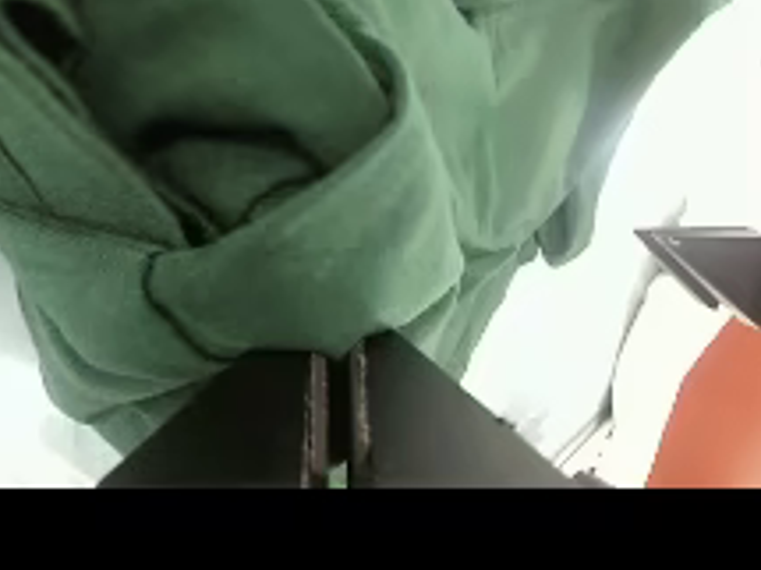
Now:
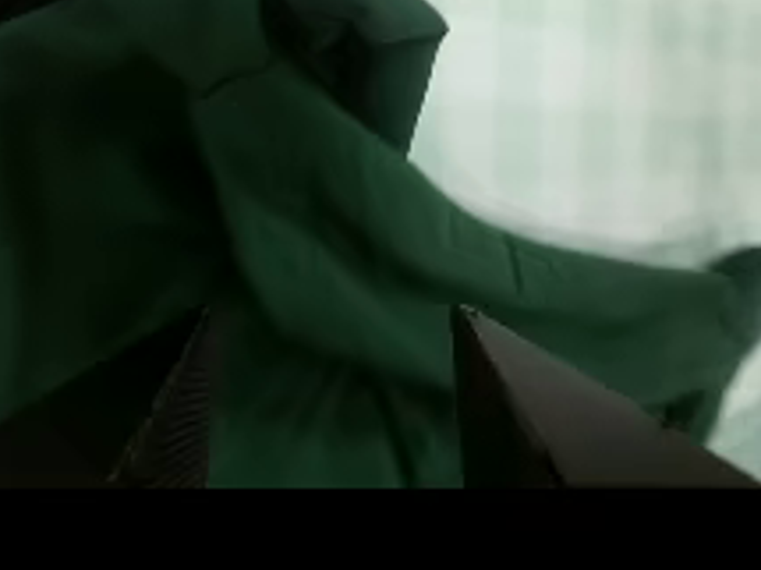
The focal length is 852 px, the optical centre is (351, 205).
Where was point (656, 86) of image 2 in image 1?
out of view
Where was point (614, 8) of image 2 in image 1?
out of view
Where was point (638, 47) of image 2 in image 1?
out of view
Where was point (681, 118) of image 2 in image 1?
out of view
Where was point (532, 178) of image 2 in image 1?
out of view
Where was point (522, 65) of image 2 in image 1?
out of view
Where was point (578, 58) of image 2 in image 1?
out of view
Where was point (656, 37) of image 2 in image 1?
out of view
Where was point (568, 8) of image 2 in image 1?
out of view
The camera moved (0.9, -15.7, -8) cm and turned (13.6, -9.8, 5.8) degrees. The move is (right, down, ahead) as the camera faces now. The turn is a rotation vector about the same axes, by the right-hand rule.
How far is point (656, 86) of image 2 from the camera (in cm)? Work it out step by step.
Same point in image 1: out of view, so can't triangulate
Estimated depth ≈ 50.4 cm
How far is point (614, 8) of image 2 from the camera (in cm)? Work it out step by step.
Same point in image 1: out of view, so can't triangulate
Estimated depth ≈ 46.4 cm
